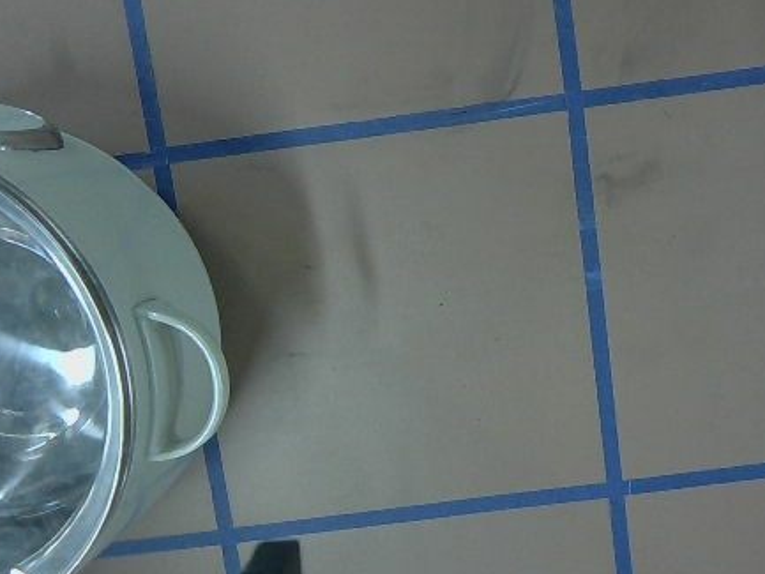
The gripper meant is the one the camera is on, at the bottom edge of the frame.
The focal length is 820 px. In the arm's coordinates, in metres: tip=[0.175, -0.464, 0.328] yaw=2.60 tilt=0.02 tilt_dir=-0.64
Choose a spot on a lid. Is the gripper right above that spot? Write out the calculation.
Lid: pixel (18, 373)
Where the gripper would land: (515, 296)
Gap right in the picture ≈ -0.271 m
Gap up in the picture ≈ -0.029 m
Picture right, in the arm's axes = (cos(yaw), sin(yaw)) = (cos(2.60), sin(2.60)) = (-0.857, 0.516)
Picture up, in the arm's axes = (-sin(yaw), cos(yaw)) = (-0.516, -0.857)
Move = gap right * picture right + gap up * picture up = -0.271 * (-0.857, 0.516) + (-0.029) * (-0.516, -0.857) = (0.247, -0.115) m
New position = tip + move = (0.175, -0.464) + (0.247, -0.115) = (0.422, -0.579) m
Length of the move = sqrt(0.247^2 + (-0.115)^2) = 0.272 m
Lined up (within 0.02 m)? 0.272 >= 0.02, so no
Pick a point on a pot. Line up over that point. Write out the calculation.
Pot: pixel (69, 364)
Where the gripper would land: (515, 296)
Gap right in the picture ≈ -0.244 m
Gap up in the picture ≈ -0.025 m
Picture right, in the arm's axes = (cos(yaw), sin(yaw)) = (cos(2.60), sin(2.60)) = (-0.857, 0.516)
Picture up, in the arm's axes = (-sin(yaw), cos(yaw)) = (-0.516, -0.857)
Move = gap right * picture right + gap up * picture up = -0.244 * (-0.857, 0.516) + (-0.025) * (-0.516, -0.857) = (0.222, -0.104) m
New position = tip + move = (0.175, -0.464) + (0.222, -0.104) = (0.397, -0.568) m
Length of the move = sqrt(0.222^2 + (-0.104)^2) = 0.245 m
Lined up to begin with (within 0.02 m)? 0.245 >= 0.02, so no
